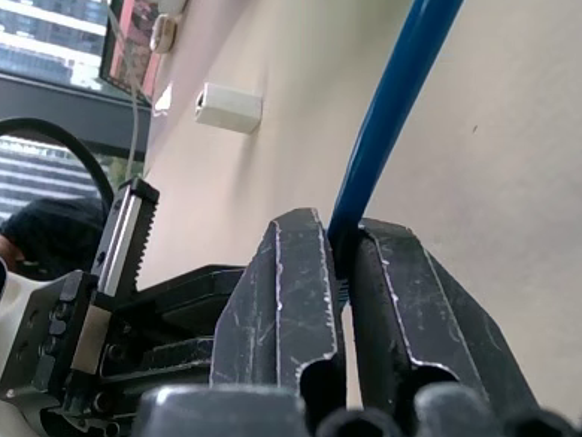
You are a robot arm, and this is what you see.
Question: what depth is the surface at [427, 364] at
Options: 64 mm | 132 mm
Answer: 64 mm

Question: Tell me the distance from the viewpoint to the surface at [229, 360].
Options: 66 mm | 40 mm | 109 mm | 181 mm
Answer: 66 mm

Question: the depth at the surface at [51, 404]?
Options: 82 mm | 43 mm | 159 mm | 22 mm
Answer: 159 mm

